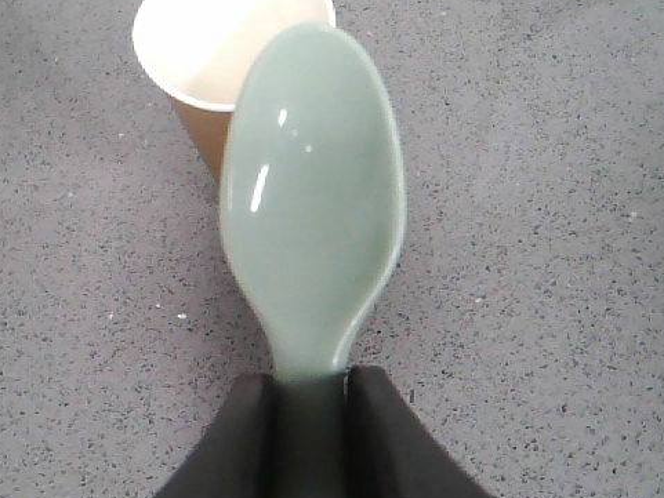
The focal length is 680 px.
[request] Is the spot at pixel (213, 126) less than 74 cm away from where the picture was taken? Answer yes or no.
[reply] Yes.
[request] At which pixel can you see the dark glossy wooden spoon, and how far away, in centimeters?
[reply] No dark glossy wooden spoon in view.
[request] Where in the image can you see the spoon?
[reply] (311, 192)
[request] Estimate the camera's range to the spot at pixel (541, 451). Use centimeters.
[reply] 34.6
